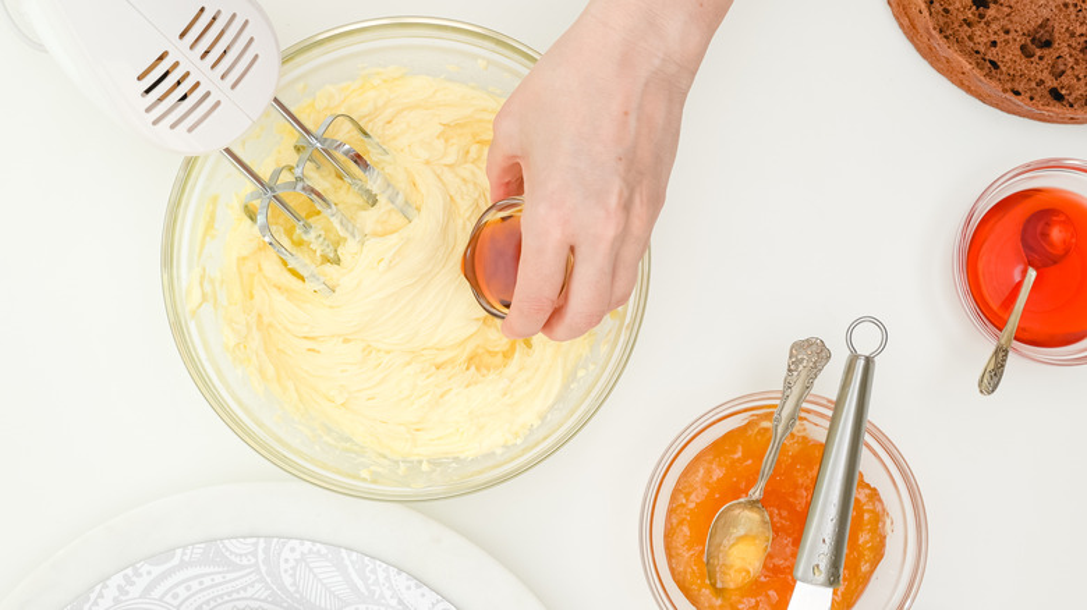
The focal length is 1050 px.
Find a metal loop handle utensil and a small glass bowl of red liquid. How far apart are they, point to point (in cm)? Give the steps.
Metal loop handle utensil: at (838, 470), depth ~ 50.3 cm
Small glass bowl of red liquid: at (495, 256), depth ~ 52.6 cm
Difference across the image ~ 19.5 cm
Depth difference = 52.6 - 50.3 = 2.3 cm
Total distance = sqrt(difference across the image**2 + depth difference**2) = sqrt(19.5**2 + 2.3**2) = 19.6 cm
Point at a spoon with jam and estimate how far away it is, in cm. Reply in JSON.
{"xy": [747, 513], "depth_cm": 52.4}
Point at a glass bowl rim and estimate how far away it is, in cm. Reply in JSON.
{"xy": [278, 451], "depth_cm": 53.6}
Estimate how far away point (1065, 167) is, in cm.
55.2
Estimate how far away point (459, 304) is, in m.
0.545
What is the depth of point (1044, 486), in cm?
56.8
